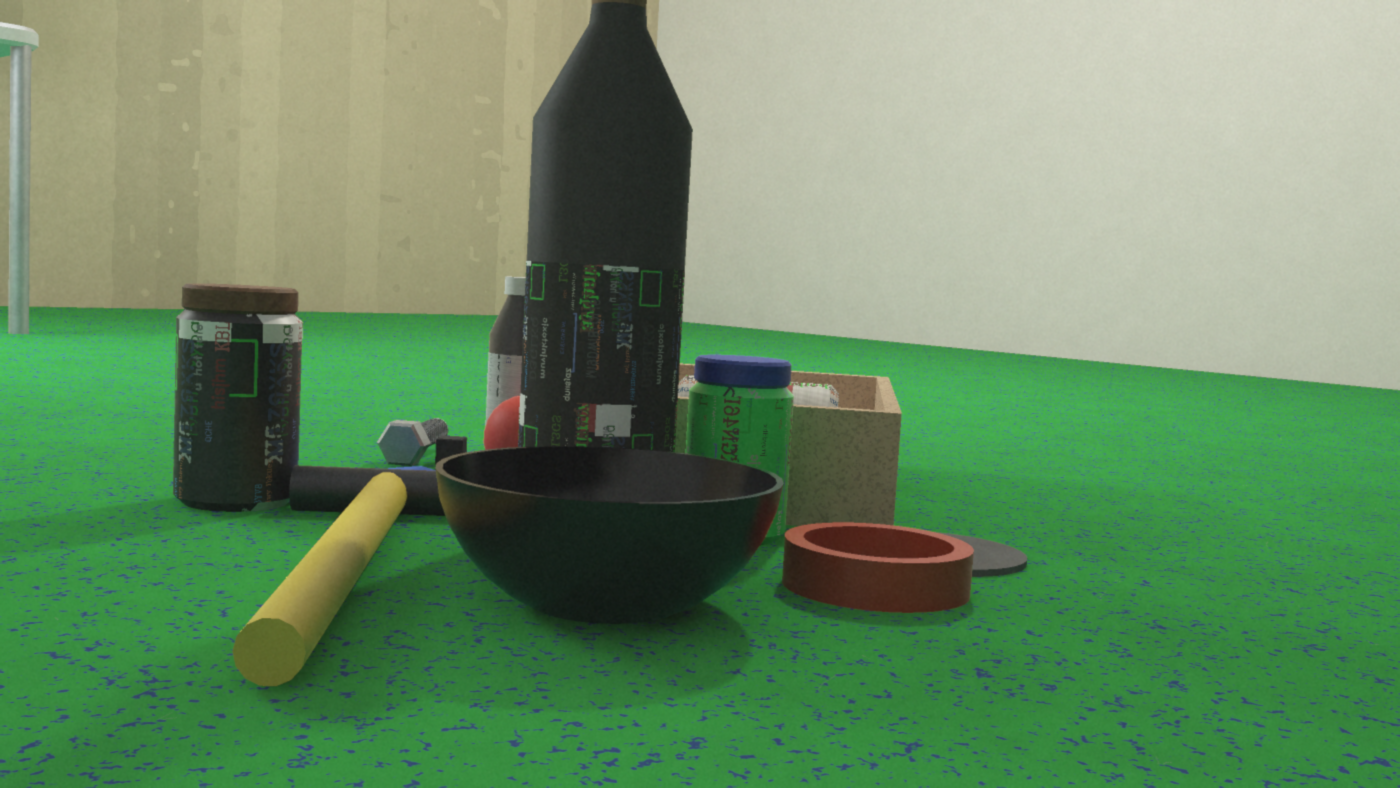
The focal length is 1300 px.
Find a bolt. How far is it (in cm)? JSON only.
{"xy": [410, 440], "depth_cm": 95.1}
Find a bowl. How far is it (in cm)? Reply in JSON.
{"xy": [606, 538], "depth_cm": 51.9}
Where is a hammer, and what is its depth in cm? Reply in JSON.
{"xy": [329, 562], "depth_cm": 54.4}
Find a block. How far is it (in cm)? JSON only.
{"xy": [449, 446], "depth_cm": 96.3}
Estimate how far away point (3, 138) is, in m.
2.66
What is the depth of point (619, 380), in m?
0.68
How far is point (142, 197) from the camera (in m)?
2.88
